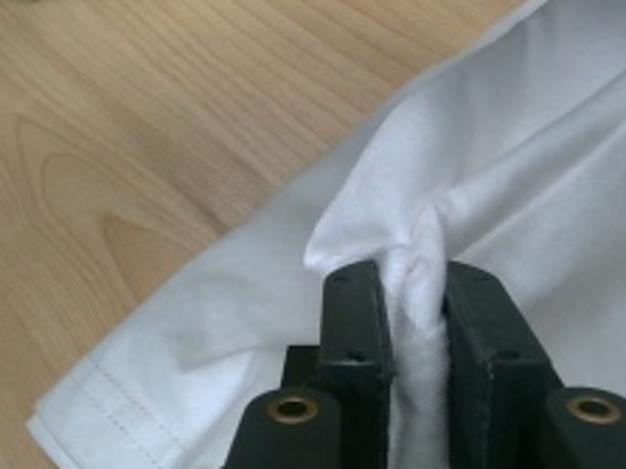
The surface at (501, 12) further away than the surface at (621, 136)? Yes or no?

Yes

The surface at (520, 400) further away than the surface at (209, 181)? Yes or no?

No

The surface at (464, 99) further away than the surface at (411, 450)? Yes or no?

Yes

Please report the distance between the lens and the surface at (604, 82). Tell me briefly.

Seen from the camera, the surface at (604, 82) lies at a depth of 0.129 metres.

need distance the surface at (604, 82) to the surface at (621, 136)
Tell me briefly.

Straight-line distance, the surface at (604, 82) to the surface at (621, 136): 0.013 metres.

